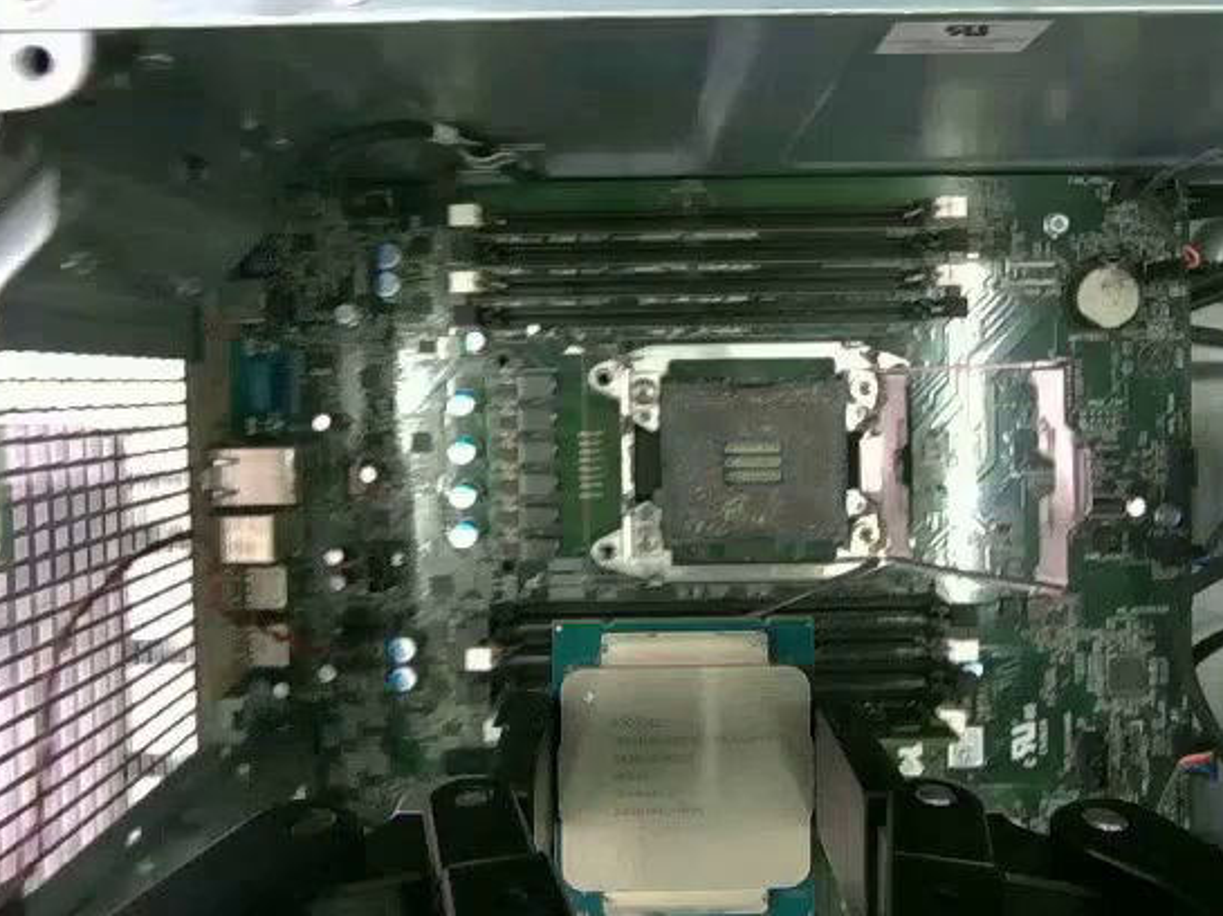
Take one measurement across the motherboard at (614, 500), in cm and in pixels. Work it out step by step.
True size ≈ 30.5 cm
Endpoints: (214, 500), (1188, 500)
Size in the image = 1188 − 214 = 974 px
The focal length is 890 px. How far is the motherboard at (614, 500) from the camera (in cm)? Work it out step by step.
Distance from the camera = focal length × true size ÷ size in the image = 890 × 30.5 ÷ 974 = 27.9 cm
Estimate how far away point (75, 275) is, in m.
0.169
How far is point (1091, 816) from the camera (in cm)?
10.4
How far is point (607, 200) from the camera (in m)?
0.286
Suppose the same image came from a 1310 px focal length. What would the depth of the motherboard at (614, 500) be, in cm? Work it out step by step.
Distance from the camera = focal length × true size ÷ size in the image = 1310 × 30.5 ÷ 974 = 41.0 cm
